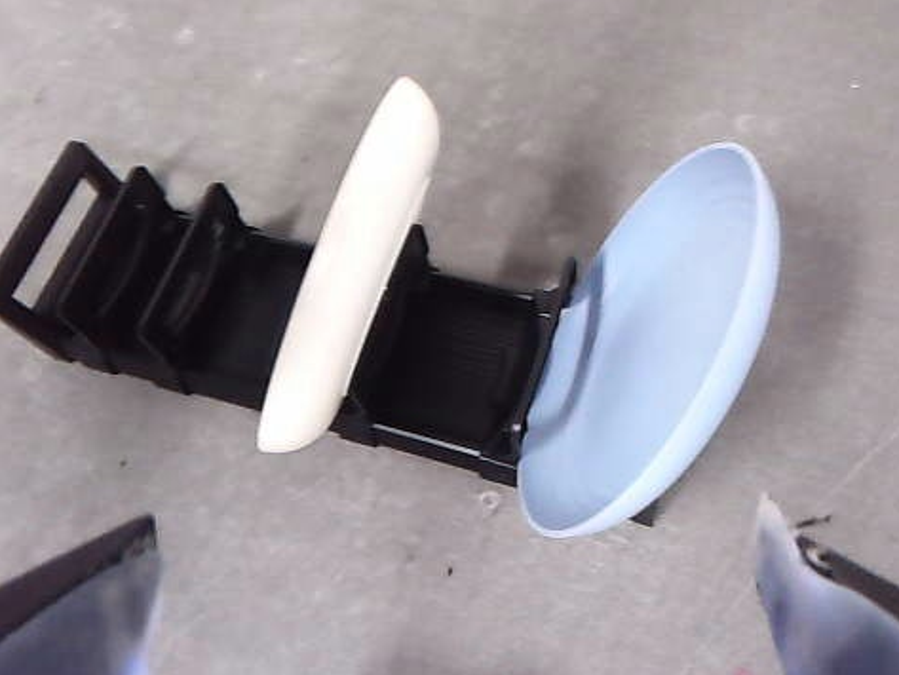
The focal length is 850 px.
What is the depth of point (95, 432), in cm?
53.7
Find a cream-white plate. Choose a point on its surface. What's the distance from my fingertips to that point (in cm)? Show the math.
Where the fingertips would meet: pixel (466, 540), depth ≈ 13.4 cm
Cream-white plate: pixel (354, 265), depth ≈ 34.6 cm
Forward = object depth − fingertip depth = 34.6 − 13.4 = 21.2 cm
Right of the fingertips ≈ -4.6 cm
Down from the fingertips ≈ -7.1 cm
Straight-line distance = √(forward² + right² + down²) = √(21.2² + (-4.6)² + (-7.1)²) = 22.8 cm
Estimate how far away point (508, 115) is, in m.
0.589
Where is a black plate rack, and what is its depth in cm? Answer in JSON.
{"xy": [170, 286], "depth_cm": 50.9}
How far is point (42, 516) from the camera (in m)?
0.518
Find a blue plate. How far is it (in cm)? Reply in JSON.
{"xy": [652, 343], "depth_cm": 43.3}
